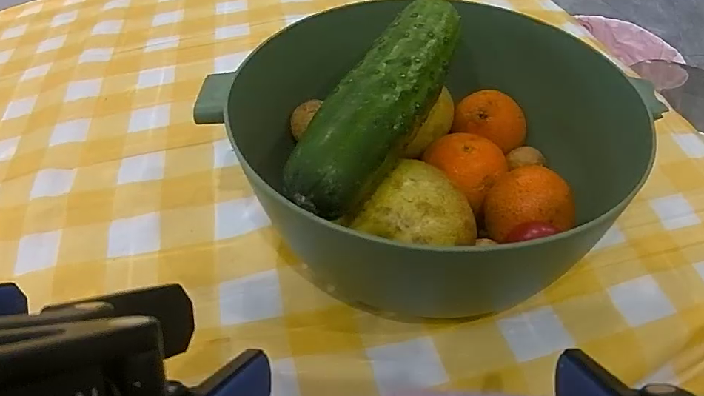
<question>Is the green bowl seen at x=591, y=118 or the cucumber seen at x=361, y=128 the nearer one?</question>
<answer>The cucumber is closer.</answer>
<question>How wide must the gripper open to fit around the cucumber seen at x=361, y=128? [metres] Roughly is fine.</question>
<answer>I'd put it at 0.03 m.</answer>
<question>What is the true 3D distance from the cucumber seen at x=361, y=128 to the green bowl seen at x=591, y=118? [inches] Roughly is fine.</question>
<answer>Around 6 in, point to point.</answer>
